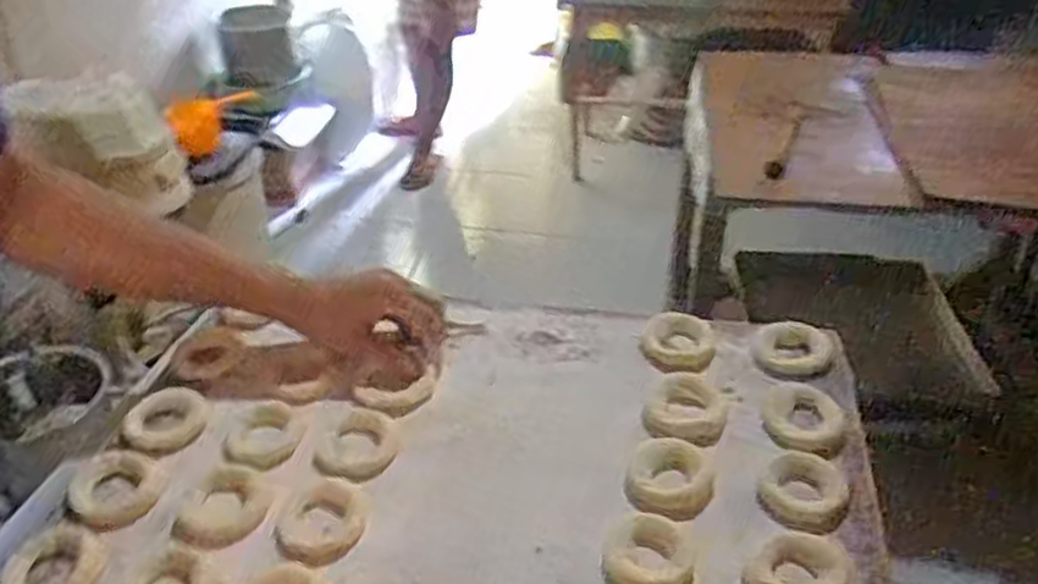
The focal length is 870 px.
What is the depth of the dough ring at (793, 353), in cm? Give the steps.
Edge pixels: (750, 346), (835, 352)
Physical size ≈ 7.7 cm
Size in the image = √((835 − 750)² + (352 − 346)²) = 85 px
Depth = focal length × physical size ÷ size in the image = 870 × 7.7 ÷ 85 = 78.8 cm
